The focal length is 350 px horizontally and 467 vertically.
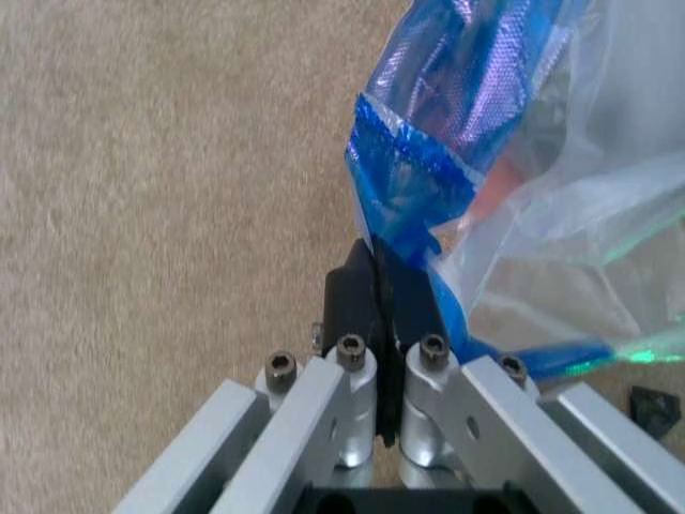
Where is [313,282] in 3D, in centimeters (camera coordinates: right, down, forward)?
(-3.0, 1.9, 38.5)

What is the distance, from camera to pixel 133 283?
0.363m

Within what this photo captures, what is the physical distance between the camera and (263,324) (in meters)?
0.377

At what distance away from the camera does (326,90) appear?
39.1 centimetres

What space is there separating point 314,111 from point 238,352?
0.705 ft

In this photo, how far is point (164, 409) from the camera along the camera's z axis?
36.2 cm

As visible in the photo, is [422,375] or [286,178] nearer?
[422,375]

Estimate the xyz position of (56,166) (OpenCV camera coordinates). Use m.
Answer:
(-0.299, -0.073, 0.362)

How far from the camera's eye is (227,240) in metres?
0.375

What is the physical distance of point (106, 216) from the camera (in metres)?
0.363

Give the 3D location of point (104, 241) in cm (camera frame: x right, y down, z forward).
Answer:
(-24.8, -1.4, 36.2)

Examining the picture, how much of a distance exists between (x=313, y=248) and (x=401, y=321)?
291 mm

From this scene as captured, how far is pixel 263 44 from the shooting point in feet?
1.262

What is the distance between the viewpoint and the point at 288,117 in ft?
1.266

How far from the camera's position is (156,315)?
1.194 ft

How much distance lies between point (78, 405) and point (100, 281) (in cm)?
9.7

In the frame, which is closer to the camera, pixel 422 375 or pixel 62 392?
pixel 422 375

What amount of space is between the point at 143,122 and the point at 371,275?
1.163 feet

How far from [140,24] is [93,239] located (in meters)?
0.181

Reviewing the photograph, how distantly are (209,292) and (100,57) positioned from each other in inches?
8.79
